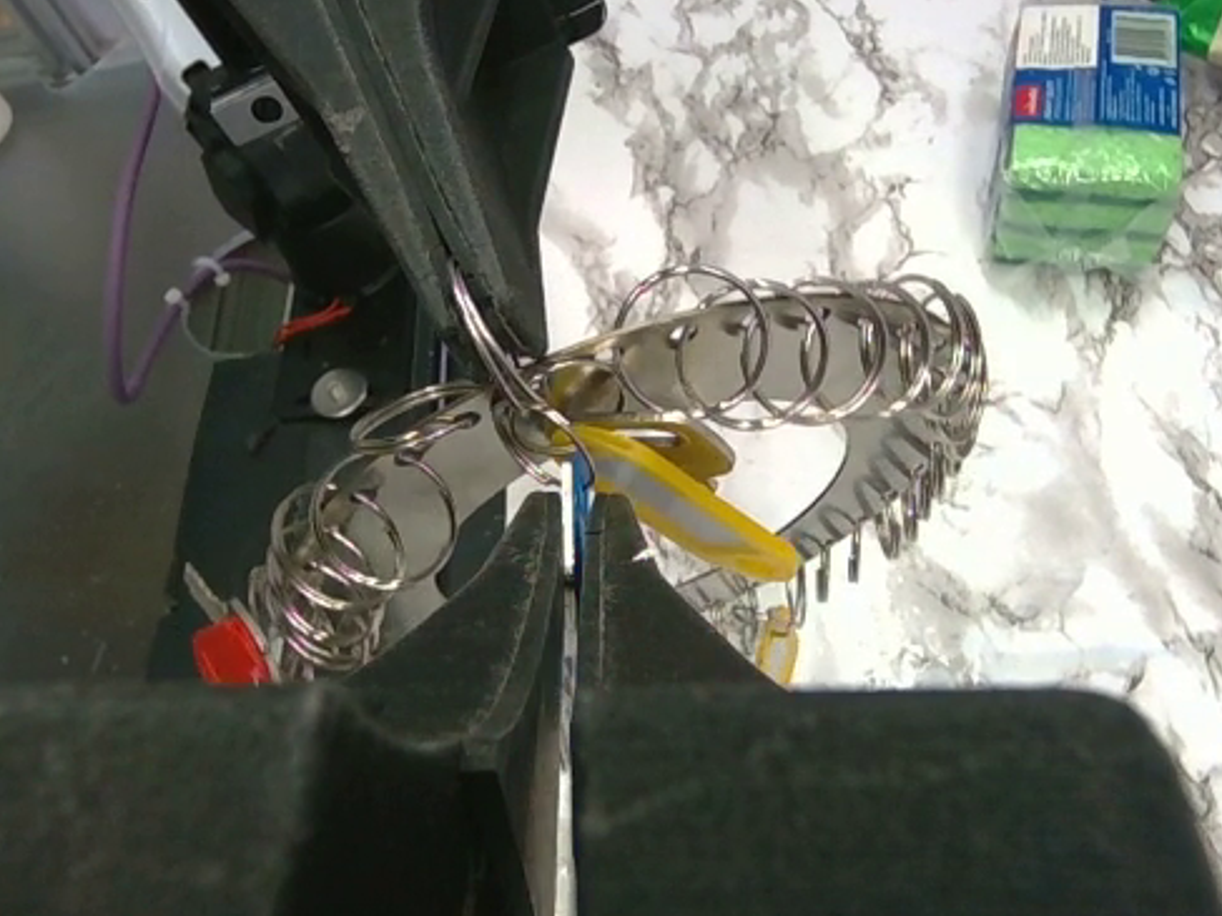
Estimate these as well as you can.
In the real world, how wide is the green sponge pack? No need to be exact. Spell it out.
Seventy-three millimetres.
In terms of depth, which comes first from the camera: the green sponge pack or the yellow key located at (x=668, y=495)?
The yellow key.
